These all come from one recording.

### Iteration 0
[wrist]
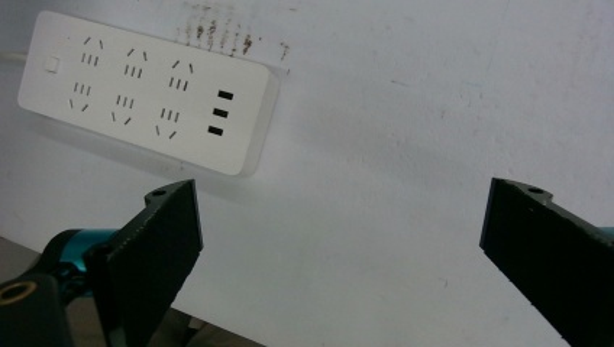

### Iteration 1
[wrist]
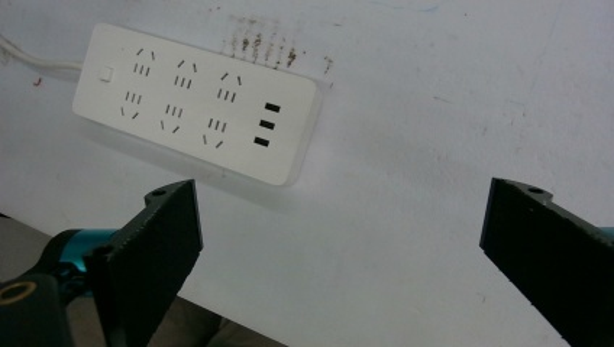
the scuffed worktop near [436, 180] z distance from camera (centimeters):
24.6
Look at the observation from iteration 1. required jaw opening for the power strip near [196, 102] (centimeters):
8.6
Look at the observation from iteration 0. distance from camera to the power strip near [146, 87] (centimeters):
24.8
